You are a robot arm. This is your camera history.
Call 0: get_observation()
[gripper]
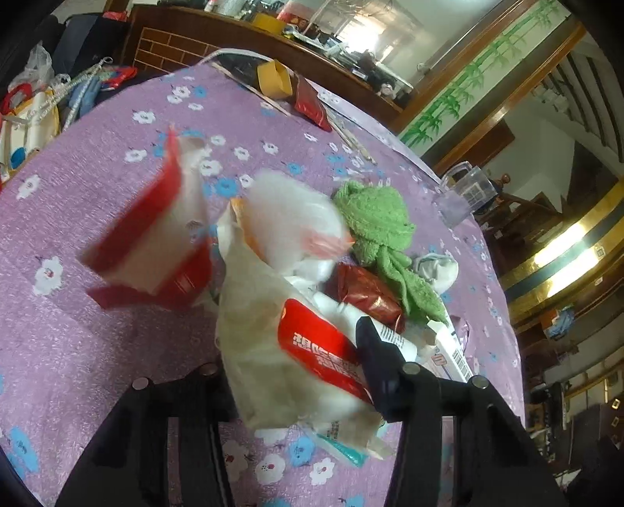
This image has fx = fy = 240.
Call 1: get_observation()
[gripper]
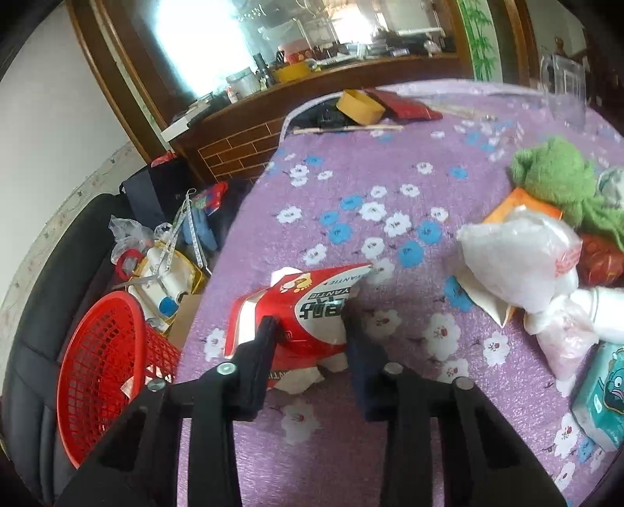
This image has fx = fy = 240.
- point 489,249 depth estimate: 81 mm
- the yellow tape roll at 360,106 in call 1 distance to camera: 301 mm
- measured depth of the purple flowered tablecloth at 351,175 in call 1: 247 mm
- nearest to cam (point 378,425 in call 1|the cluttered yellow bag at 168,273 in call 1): point 378,425 in call 1
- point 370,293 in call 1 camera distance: 149 mm
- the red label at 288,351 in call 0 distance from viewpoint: 80 mm
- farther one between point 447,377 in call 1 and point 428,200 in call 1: point 428,200 in call 1
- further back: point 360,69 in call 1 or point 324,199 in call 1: point 360,69 in call 1
